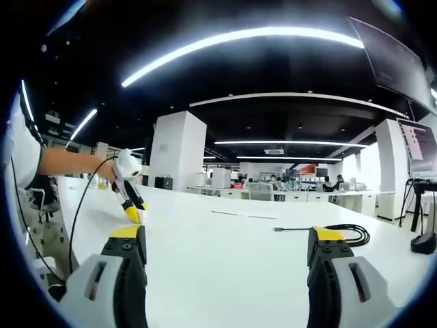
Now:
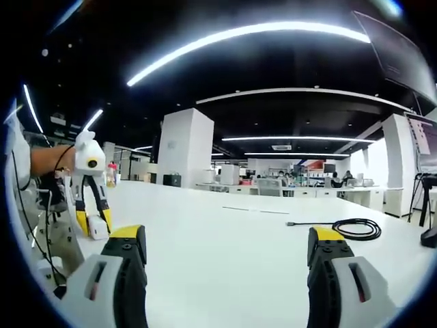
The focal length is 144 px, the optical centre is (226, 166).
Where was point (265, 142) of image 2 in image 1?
[258, 146]
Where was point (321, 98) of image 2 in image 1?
[314, 103]
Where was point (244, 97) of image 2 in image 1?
[237, 101]
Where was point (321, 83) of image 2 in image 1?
[314, 88]
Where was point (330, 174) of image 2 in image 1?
[322, 178]
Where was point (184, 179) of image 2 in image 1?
[176, 182]
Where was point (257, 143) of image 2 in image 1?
[250, 146]
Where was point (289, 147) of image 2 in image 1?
[282, 152]
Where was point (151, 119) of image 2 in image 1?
[144, 121]
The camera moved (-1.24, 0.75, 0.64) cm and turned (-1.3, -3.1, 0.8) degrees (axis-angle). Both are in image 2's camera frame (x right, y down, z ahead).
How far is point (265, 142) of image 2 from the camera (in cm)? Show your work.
In image 1: (258, 146)
Lens distortion: small
Without the rotation = (258, 146) rotated by (1.3, 3.1, -0.8) degrees = (266, 142)
Disparity in x = 266 - 265 = 1 px, too small to triangulate
Estimated depth ≈ 511.3 cm
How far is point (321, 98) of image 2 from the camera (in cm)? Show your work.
In image 1: (314, 103)
Lens distortion: too large to triangulate
Estimated depth ≈ 254.1 cm
